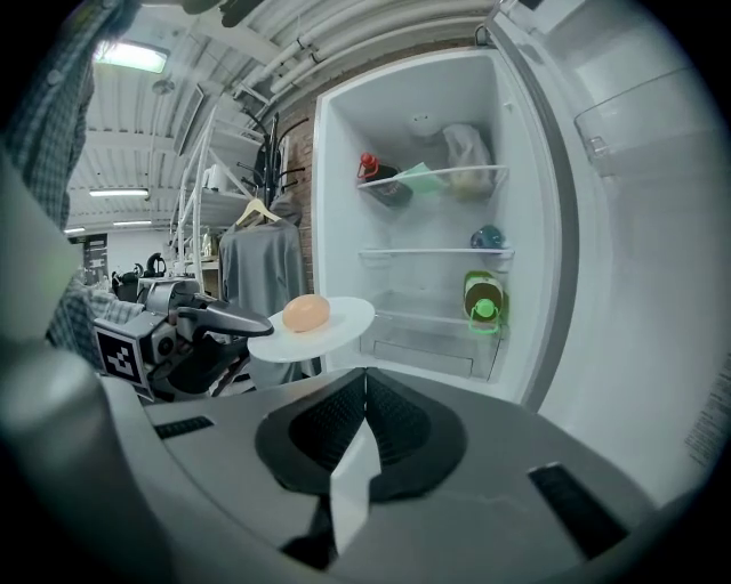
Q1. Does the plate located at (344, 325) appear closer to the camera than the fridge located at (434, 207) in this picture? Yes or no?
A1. Yes.

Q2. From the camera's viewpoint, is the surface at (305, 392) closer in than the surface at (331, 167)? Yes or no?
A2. Yes.

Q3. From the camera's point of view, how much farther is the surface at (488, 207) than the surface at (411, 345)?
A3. Something like 7.0 cm.

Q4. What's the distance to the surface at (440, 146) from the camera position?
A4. I'd estimate 47.8 cm.

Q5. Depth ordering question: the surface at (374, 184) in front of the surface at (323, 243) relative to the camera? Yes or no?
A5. No.

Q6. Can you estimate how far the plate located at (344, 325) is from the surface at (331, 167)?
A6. 39.6 cm or so.

